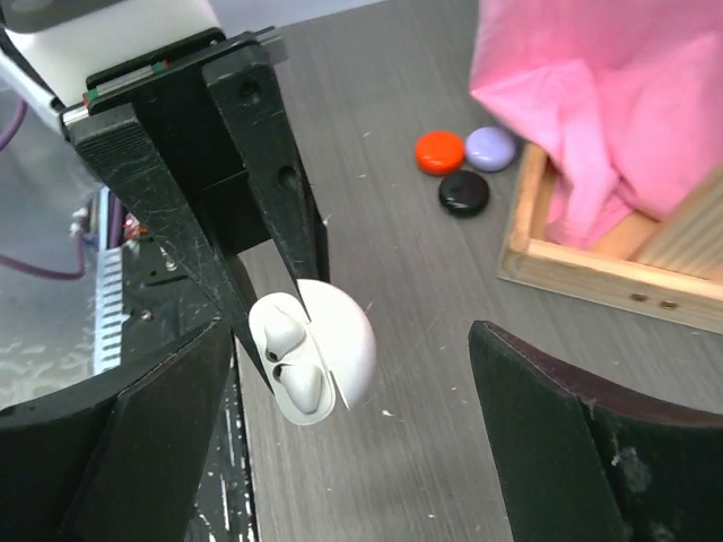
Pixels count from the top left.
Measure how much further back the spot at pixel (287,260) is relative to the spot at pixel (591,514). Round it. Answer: around 4 inches
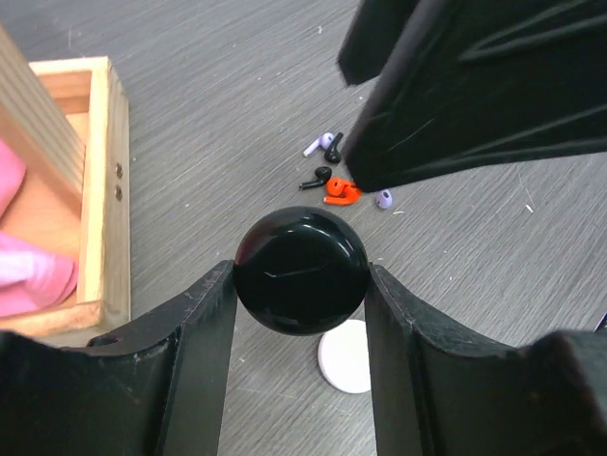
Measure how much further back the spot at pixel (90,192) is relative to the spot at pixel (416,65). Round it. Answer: around 7 inches
